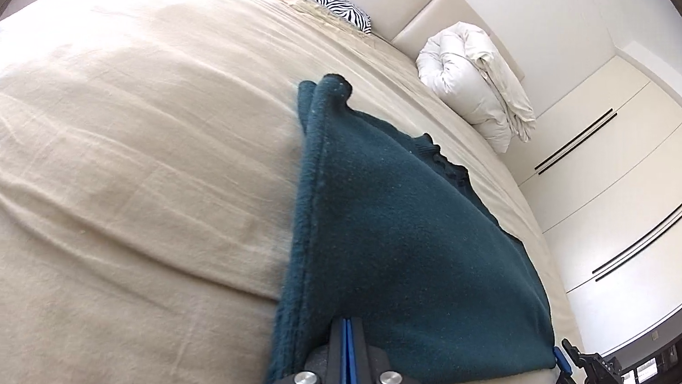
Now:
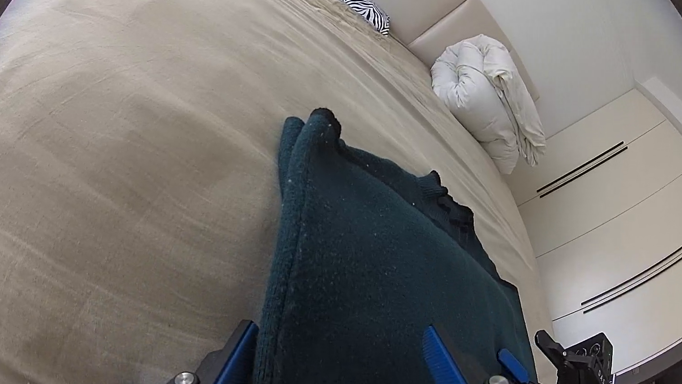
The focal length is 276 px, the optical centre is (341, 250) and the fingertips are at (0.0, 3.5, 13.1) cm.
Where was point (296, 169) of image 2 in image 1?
[317, 105]
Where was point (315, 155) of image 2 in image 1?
[330, 102]
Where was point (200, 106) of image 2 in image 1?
[229, 72]
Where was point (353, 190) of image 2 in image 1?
[359, 131]
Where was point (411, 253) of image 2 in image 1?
[413, 179]
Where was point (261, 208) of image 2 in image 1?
[287, 136]
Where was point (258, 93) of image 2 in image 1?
[269, 70]
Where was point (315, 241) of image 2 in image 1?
[334, 149]
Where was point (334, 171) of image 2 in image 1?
[343, 117]
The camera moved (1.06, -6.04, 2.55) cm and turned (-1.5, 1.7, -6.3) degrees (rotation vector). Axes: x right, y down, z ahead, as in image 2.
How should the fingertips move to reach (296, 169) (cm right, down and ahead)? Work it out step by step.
In image 1: (317, 105)
Lens distortion: too large to triangulate
Depth ≈ 15.2 cm
Right of the camera ≈ -2.6 cm
Down from the camera ≈ -4.6 cm
From the fingertips = (right, down, depth) − fingertips = (-2.6, -4.6, 15.2) − (0.0, 3.5, 13.1) = (-2.6, -8.1, 2.1) cm
Between the fingers? no
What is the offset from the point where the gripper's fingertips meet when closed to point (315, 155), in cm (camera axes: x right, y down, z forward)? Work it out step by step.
In image 1: (330, 102)
Lens distortion: too large to triangulate
Depth ≈ 16.8 cm
Right of the camera ≈ -1.7 cm
Down from the camera ≈ -6.0 cm
From the fingertips = (right, down, depth) − fingertips = (-1.7, -6.0, 16.8) − (0.0, 3.5, 13.1) = (-1.7, -9.5, 3.7) cm
Between the fingers? no
